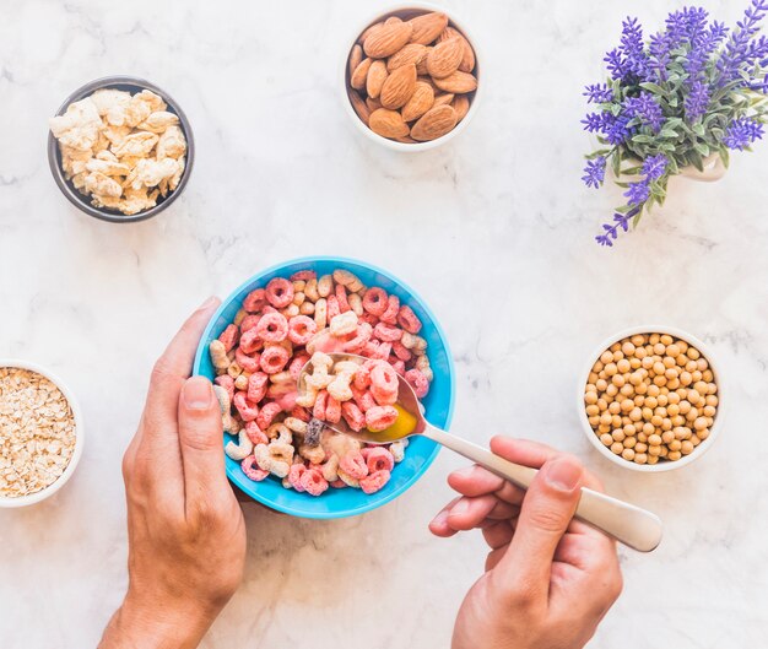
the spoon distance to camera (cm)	61.2
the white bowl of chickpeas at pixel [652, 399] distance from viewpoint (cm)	66.7
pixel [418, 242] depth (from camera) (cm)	69.5
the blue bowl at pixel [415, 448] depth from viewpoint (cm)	64.8
